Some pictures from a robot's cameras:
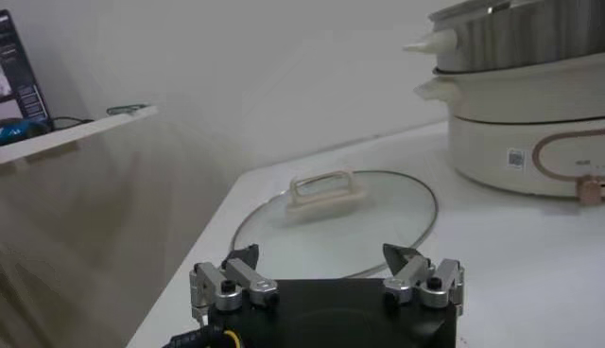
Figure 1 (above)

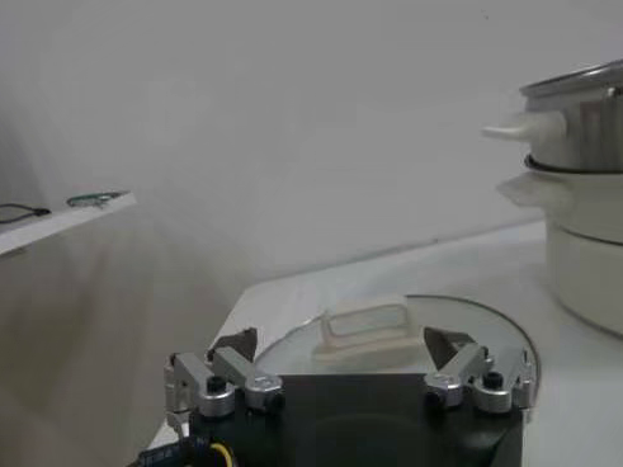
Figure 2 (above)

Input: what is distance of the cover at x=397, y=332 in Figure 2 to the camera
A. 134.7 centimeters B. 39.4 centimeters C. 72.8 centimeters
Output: B. 39.4 centimeters
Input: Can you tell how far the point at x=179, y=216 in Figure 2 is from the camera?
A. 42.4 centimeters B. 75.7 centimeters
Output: B. 75.7 centimeters
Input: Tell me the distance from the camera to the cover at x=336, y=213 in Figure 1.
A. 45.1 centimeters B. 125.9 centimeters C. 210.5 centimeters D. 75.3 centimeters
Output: A. 45.1 centimeters
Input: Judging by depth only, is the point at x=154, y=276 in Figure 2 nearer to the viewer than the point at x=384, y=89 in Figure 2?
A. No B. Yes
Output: A. No
